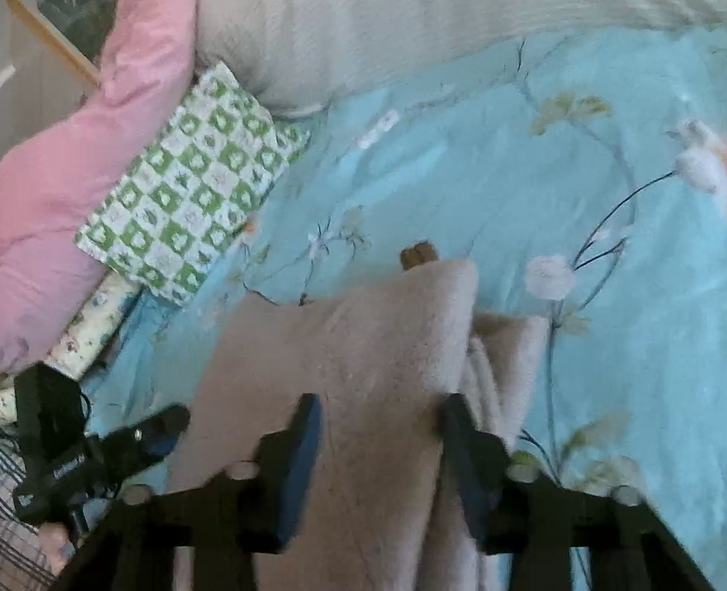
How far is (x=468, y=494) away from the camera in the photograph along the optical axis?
0.265 ft

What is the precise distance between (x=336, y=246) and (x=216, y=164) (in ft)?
0.92

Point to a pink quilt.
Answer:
[28, 203]

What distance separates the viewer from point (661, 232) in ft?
0.53

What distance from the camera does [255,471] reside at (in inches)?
3.09

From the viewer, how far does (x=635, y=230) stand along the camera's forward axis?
6.80 inches

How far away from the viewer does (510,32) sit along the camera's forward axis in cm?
32.2

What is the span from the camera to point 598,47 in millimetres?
240

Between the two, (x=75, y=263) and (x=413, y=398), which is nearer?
(x=413, y=398)

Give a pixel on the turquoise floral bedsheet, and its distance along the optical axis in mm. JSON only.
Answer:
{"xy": [652, 304], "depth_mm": 148}

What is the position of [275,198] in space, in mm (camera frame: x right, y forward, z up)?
(-130, 517, 143)

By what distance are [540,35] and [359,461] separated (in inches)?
17.36

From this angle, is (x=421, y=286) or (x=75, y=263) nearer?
(x=421, y=286)

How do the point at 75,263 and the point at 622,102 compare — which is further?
the point at 75,263

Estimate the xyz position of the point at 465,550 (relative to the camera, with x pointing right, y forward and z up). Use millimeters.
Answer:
(34, 100, -87)

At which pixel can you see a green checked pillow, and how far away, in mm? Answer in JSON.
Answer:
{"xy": [194, 185], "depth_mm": 485}

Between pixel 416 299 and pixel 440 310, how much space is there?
0.02 metres

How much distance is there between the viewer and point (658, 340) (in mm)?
137

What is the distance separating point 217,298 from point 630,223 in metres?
0.47

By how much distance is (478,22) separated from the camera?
1.086 ft
